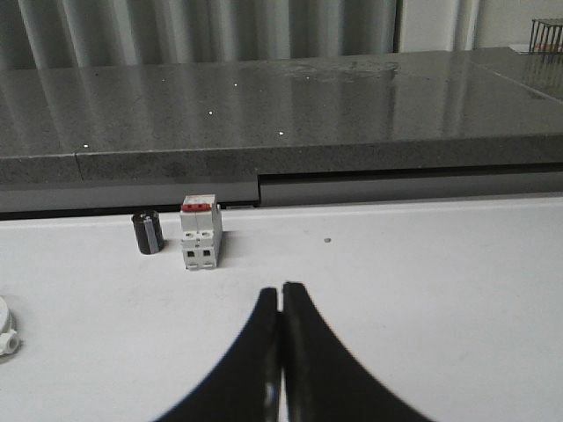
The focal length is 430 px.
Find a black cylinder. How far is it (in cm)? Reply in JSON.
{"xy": [145, 220], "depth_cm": 49.5}
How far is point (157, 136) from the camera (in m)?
0.59
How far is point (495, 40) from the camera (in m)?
1.08
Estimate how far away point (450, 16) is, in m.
1.04
